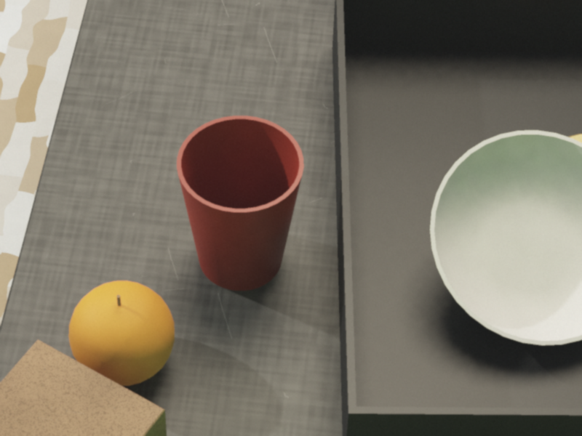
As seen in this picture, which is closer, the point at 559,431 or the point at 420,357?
the point at 559,431

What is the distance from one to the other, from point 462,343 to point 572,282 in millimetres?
95

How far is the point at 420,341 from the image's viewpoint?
1244mm

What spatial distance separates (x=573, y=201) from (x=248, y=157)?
0.241 meters

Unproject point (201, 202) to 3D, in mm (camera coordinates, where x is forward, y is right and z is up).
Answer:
(1184, -61, 11)

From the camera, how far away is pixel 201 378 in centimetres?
122.4

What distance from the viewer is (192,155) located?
122.9 centimetres

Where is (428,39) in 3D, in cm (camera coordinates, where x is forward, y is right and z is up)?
(141.4, 11.1, 14.5)

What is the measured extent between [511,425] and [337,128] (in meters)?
0.299

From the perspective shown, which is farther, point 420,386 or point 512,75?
point 512,75

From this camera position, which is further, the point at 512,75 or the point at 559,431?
the point at 512,75

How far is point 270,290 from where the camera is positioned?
1.273 m

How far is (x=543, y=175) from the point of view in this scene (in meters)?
1.277

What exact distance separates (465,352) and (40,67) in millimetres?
1383

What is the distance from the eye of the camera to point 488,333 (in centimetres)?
124.9

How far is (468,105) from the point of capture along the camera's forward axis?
4.553ft

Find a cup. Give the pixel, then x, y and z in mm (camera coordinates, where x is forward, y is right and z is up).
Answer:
(240, 180), at (1274, -37, 27)

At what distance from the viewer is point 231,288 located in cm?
127.0
